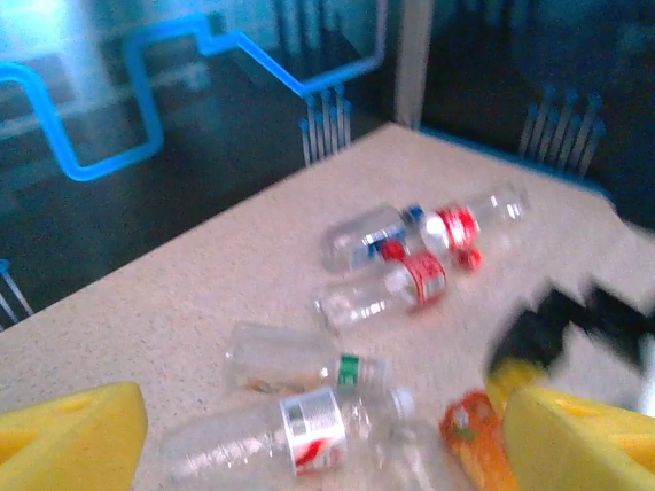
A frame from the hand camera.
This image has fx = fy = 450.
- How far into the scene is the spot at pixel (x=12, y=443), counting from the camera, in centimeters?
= 6.9
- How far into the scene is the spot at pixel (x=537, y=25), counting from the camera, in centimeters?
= 72.1
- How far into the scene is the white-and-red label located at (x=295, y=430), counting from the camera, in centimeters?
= 37.4
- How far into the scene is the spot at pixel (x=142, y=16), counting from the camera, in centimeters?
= 52.0
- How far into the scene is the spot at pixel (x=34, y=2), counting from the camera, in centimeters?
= 44.1
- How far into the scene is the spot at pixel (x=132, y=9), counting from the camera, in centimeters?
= 50.8
